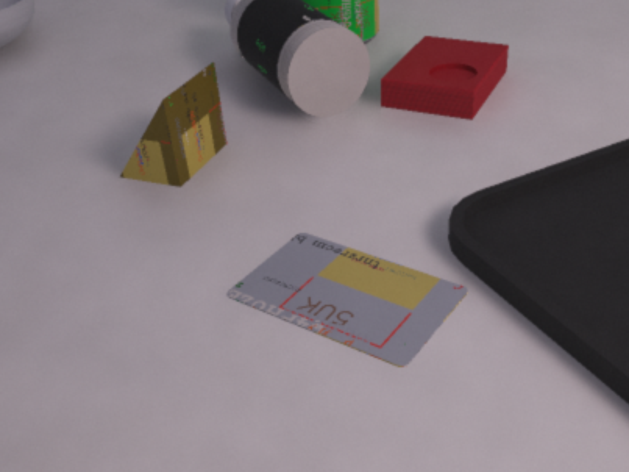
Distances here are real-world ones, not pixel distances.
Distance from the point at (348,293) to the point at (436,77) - 20cm
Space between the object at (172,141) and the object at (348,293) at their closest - 8cm
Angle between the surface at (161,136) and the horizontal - 89 deg
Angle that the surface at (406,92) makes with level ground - 90 deg
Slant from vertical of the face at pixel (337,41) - 0 deg
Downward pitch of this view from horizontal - 34 deg
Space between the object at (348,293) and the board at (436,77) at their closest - 14cm
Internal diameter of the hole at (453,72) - 3cm
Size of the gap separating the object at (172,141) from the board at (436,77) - 10cm
